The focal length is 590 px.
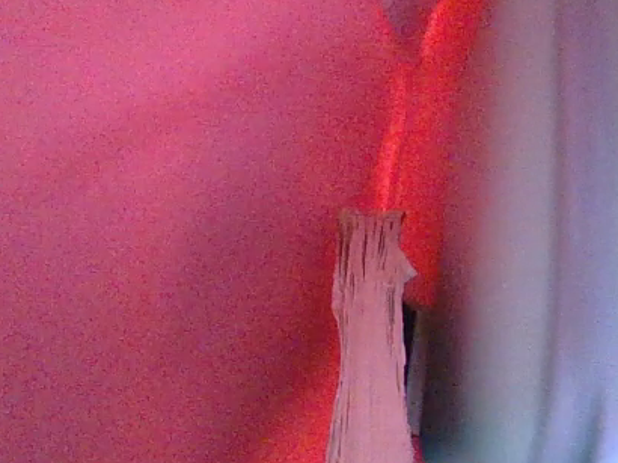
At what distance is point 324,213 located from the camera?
0.19m

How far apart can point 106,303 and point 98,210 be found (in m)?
0.02

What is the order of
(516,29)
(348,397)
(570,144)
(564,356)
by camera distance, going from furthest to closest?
(516,29), (570,144), (564,356), (348,397)

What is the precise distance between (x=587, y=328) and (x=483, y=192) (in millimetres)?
45

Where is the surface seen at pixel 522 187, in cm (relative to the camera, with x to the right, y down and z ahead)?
(5.4, -1.1, 14.6)

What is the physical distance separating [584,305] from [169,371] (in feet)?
0.36

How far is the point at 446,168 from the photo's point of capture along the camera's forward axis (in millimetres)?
173

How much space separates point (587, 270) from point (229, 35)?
0.368 ft

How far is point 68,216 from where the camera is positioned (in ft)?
0.49

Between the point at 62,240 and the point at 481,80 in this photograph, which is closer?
the point at 62,240

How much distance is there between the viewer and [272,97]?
0.18 m

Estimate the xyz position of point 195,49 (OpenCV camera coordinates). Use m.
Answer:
(-0.030, -0.048, 0.164)

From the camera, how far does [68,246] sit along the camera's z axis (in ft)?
0.49

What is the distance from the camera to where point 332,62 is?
188 mm

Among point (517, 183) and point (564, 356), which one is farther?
point (517, 183)

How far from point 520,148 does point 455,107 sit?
0.105 feet

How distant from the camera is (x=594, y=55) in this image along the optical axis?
15.9 cm

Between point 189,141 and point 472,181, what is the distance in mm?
78

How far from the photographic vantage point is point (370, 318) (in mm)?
90

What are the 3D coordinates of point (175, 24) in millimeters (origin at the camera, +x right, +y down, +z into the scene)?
(-34, -53, 162)

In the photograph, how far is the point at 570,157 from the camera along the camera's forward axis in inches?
5.73

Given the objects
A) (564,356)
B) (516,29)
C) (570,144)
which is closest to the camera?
(564,356)
